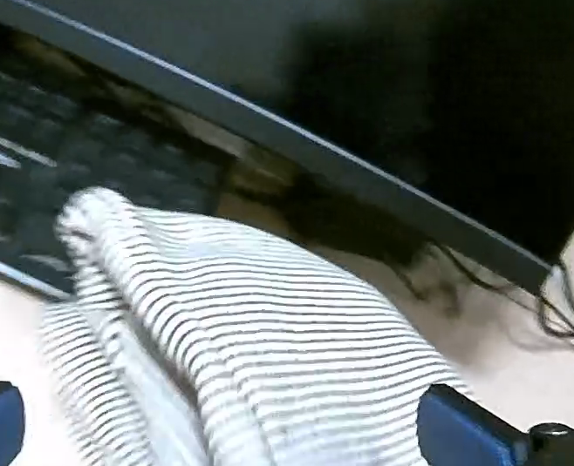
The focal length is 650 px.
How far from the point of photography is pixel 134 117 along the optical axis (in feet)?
1.181

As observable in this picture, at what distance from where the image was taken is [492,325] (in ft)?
1.646

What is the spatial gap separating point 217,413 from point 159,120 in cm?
23.2

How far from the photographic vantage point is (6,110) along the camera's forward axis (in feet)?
1.058

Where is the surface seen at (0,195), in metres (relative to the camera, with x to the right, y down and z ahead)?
(-0.136, -0.018, 0.290)

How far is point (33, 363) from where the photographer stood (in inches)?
9.89

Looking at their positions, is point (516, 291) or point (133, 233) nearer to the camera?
point (133, 233)

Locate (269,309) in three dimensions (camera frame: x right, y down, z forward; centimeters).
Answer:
(-0.6, 2.6, 22.4)

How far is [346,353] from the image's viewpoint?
0.758 ft

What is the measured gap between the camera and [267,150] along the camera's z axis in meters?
0.328

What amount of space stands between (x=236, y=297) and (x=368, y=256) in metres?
0.288

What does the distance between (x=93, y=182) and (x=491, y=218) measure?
0.203m

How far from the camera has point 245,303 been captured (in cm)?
21.9

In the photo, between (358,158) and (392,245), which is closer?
(358,158)

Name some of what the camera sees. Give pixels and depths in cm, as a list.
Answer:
- striped garment (252,355): 19.8 cm

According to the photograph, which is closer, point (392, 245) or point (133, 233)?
point (133, 233)

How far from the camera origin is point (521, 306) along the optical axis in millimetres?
556
